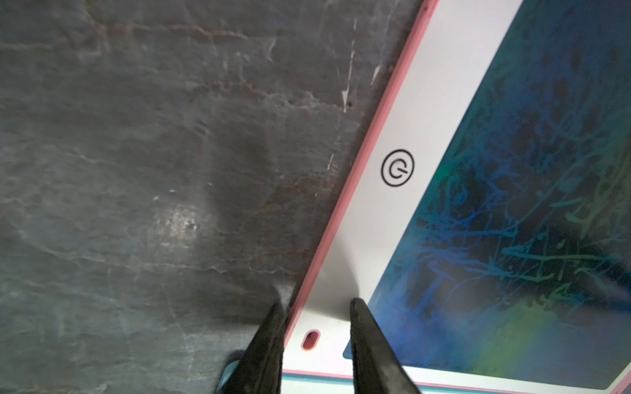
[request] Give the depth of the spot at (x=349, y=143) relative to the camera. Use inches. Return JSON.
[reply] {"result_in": 3.0}
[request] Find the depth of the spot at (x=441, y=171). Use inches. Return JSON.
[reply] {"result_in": 3.4}
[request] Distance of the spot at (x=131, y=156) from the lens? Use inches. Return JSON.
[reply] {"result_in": 2.6}
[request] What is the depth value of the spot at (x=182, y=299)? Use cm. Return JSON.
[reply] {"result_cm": 8.5}
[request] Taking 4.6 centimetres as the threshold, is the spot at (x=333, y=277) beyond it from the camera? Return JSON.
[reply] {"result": true}
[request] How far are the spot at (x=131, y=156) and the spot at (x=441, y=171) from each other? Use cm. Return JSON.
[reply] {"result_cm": 10.2}
